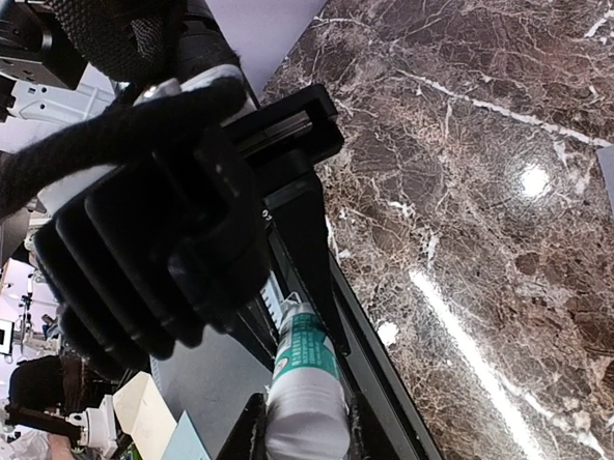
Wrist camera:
pixel (609, 143) observed depth: 7 in
pixel (336, 200) z-depth: 14 in
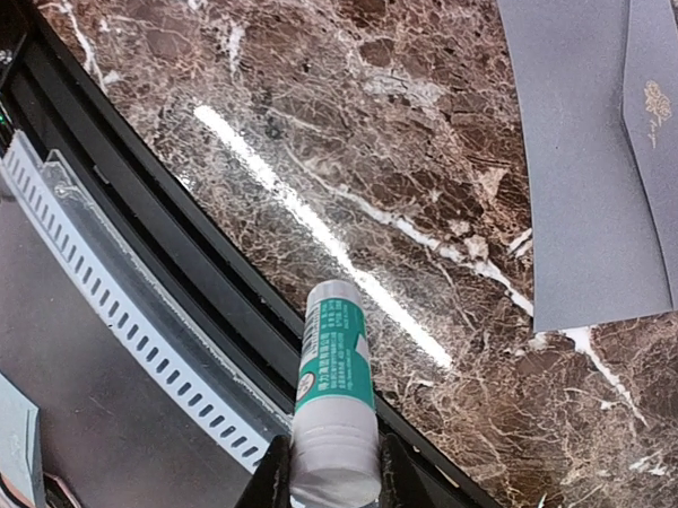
pixel (345, 175) observed depth: 8 in
pixel (496, 374) z-depth: 8 in
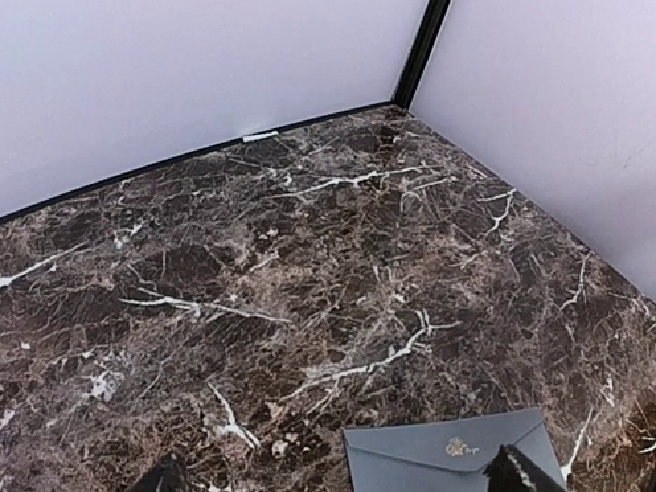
pixel (523, 491) observed depth: 3 in
pixel (177, 179) z-depth: 22 in
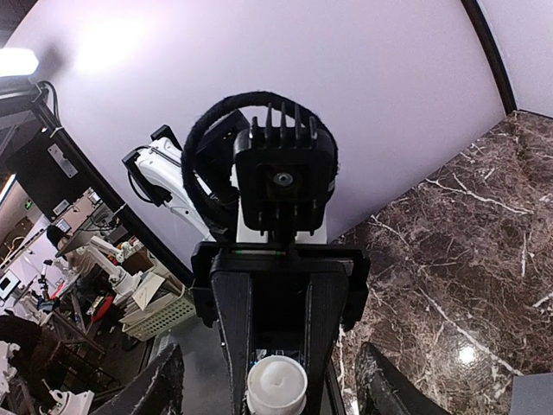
pixel (295, 156) observed depth: 4 in
pixel (262, 203) z-depth: 5 in
